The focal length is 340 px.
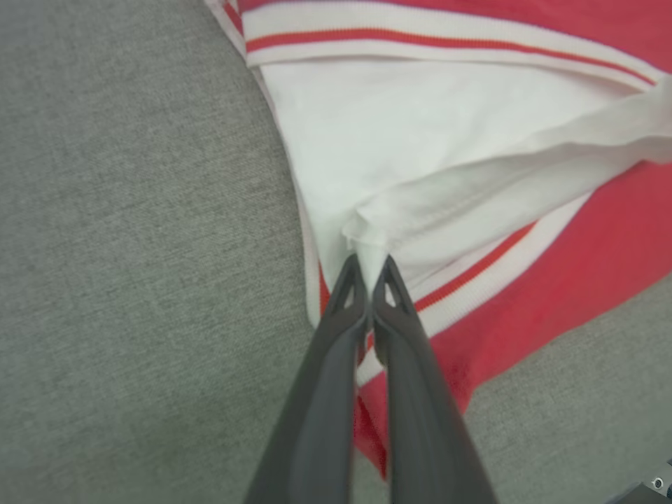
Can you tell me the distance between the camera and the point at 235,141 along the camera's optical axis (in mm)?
120

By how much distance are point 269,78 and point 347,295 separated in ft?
0.271

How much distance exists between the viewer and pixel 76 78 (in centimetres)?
11.9

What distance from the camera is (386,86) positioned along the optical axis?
12.0cm

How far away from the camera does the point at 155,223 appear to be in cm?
11.6

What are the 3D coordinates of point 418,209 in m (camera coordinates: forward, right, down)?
(0.110, 0.027, -0.014)

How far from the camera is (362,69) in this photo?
120mm

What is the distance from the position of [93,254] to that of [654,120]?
0.681 feet

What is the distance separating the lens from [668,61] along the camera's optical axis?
0.126 metres

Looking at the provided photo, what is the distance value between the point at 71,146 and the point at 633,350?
8.85 inches

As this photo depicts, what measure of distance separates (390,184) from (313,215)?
28 millimetres

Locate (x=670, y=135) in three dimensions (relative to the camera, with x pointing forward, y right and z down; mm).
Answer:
(115, 126, -44)

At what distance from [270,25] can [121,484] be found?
0.529 feet

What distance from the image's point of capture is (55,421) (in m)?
0.111

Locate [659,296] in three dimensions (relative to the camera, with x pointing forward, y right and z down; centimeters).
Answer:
(13.1, 13.5, 1.9)

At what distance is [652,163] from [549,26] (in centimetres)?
6.8

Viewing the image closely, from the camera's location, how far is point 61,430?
0.111 m

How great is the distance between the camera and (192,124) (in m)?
0.120
